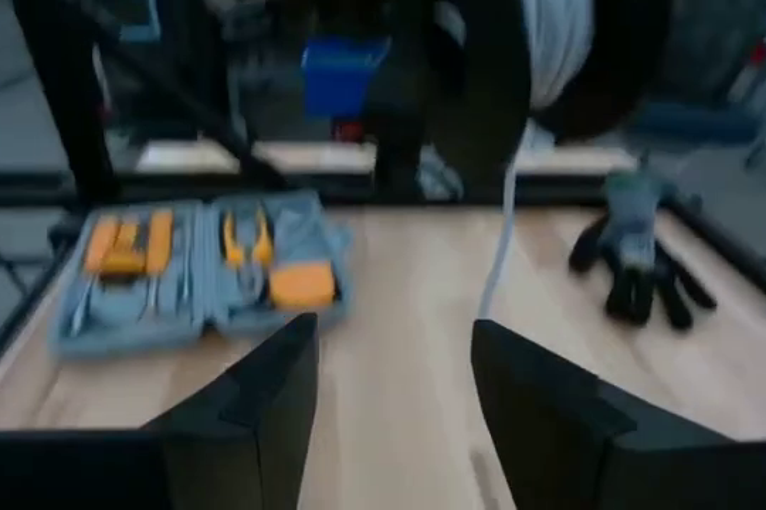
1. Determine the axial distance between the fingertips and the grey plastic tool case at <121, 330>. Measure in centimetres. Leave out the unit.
22.8
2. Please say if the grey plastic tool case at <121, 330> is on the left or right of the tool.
left
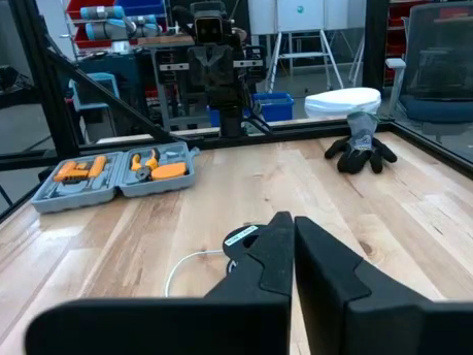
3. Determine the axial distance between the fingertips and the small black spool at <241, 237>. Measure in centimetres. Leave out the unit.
20.7
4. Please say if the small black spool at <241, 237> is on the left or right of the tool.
left
